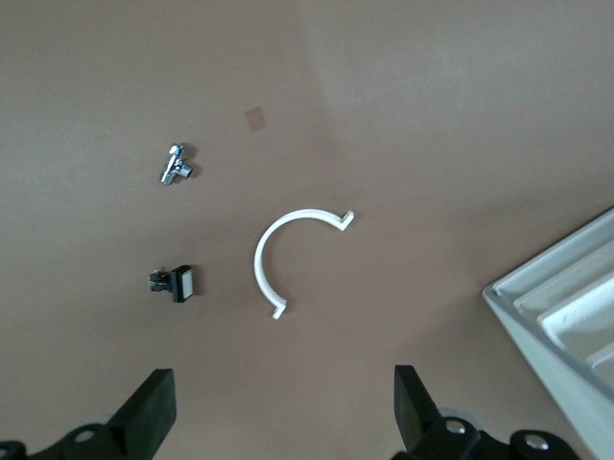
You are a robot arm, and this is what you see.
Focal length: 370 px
The difference in camera distance, the spot at pixel <221, 438> minus the spot at pixel <101, 25>, is 14.0 cm.
The z-distance from the camera to the spot at pixel <306, 93> is 51.8 cm.
Looking at the spot at pixel <587, 31> and the spot at pixel <413, 392>, what sits nearer the lens is the spot at pixel <413, 392>.
The spot at pixel <598, 29> lies at roughly 49.6 cm from the camera.
The spot at pixel <244, 206> appears at a camera distance of 55.3 cm.
